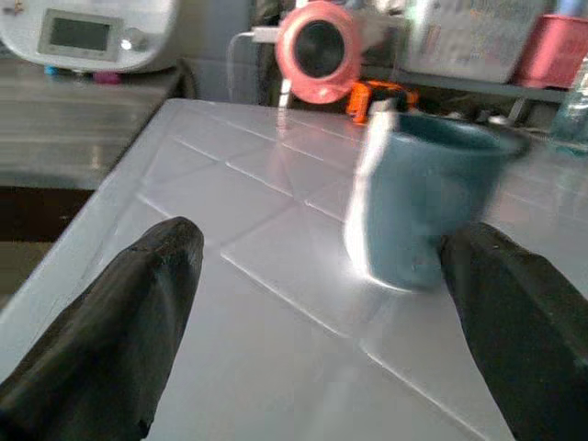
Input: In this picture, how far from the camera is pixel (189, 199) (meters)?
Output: 0.299 m
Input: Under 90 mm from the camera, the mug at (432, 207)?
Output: No
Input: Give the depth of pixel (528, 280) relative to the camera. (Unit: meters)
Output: 0.069 m
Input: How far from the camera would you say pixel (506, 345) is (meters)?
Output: 0.072 m
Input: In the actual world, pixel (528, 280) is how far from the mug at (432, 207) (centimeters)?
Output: 11.9 cm
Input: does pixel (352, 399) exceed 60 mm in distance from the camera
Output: Yes
